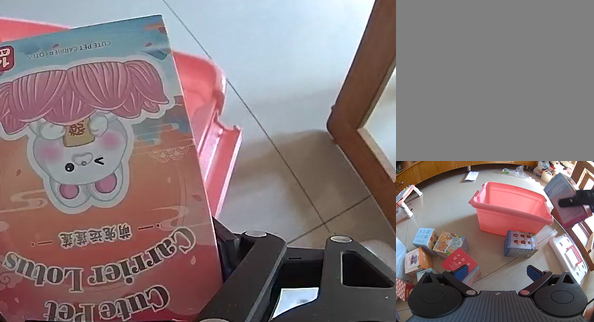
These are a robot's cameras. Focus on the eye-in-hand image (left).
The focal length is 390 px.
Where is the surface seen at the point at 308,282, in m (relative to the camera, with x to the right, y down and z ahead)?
(0.028, 0.029, 0.089)

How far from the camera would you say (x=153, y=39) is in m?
0.12

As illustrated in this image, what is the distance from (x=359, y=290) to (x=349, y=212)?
399 mm

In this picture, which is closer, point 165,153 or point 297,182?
point 165,153

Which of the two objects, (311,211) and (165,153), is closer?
(165,153)

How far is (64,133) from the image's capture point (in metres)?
0.11

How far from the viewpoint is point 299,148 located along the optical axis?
0.49m

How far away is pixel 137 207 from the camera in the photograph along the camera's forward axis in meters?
0.11

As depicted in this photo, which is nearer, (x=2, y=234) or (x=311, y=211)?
(x=2, y=234)

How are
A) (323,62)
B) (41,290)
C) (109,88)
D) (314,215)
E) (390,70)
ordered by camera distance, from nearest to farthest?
1. (41,290)
2. (109,88)
3. (390,70)
4. (314,215)
5. (323,62)

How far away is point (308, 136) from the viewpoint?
0.50 metres

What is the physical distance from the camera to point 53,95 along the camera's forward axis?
114mm

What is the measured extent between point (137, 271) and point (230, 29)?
1.850ft

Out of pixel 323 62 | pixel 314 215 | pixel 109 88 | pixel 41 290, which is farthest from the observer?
pixel 323 62

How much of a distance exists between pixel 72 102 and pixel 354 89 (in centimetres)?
38.9

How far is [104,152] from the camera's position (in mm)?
111

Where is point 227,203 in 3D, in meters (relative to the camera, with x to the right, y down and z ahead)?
(0.035, 0.047, 0.440)

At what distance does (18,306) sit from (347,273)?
8.5 centimetres

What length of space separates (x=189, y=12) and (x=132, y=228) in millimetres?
585

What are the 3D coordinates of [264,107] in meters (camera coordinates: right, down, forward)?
(0.091, -0.070, 0.522)

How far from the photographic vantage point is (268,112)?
1.701 ft

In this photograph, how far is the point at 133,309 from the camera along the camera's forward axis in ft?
0.32
